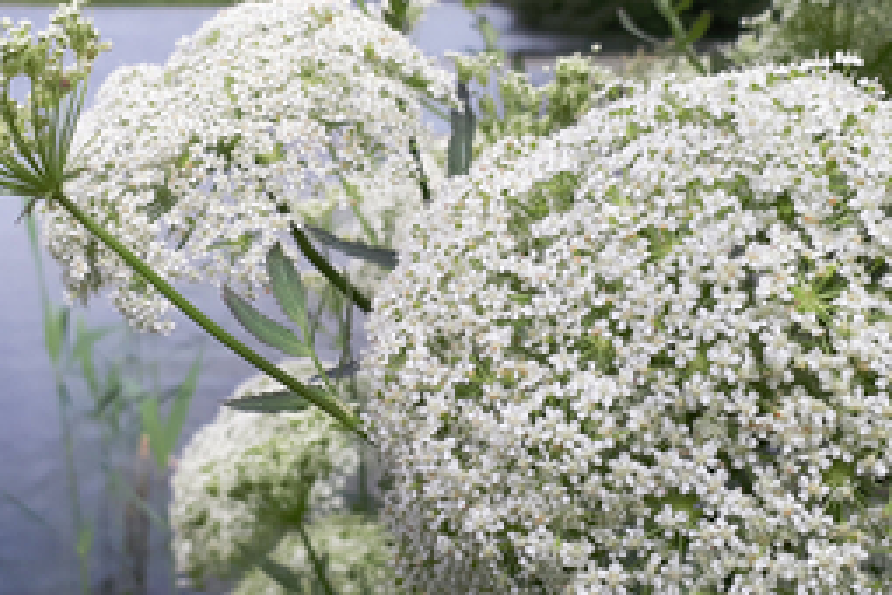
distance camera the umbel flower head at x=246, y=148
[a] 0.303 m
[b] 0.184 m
a
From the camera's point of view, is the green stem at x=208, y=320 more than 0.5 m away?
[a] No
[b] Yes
a
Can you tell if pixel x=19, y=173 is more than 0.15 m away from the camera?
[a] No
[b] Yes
b
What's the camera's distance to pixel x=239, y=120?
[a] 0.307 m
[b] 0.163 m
a
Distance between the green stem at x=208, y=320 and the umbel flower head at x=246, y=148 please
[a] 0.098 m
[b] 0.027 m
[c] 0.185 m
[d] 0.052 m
d
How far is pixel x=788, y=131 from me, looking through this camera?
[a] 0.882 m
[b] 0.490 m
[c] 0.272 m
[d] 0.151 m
c
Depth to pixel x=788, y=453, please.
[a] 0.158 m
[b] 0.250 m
b
